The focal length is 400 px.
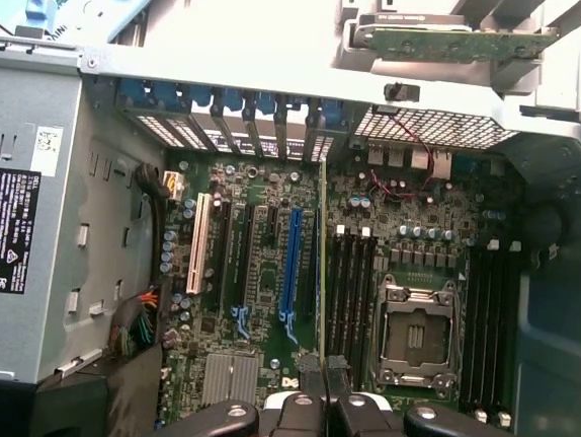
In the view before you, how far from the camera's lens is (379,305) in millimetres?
350

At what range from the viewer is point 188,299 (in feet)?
1.151

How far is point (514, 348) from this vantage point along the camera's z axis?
1.143ft

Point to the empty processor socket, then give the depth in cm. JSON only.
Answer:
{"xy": [416, 334], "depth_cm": 34.8}

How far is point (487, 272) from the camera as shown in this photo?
0.353 m

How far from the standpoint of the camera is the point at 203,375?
348mm

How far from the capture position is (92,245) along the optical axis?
0.823 feet

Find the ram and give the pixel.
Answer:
(323, 261)

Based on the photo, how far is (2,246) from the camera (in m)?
0.211

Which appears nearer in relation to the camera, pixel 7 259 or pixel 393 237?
pixel 7 259

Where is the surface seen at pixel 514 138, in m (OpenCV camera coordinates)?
(0.165, -0.059, 0.285)

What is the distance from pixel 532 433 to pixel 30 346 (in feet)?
1.198

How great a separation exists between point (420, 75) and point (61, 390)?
1.248 feet

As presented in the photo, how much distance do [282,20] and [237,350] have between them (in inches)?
12.36

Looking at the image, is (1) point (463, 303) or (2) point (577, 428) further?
(1) point (463, 303)

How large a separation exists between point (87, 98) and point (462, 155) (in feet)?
0.951

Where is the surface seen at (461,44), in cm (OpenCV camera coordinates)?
(14.2, -14.5, 32.3)

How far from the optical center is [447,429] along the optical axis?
8.3cm

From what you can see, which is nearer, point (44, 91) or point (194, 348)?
point (44, 91)
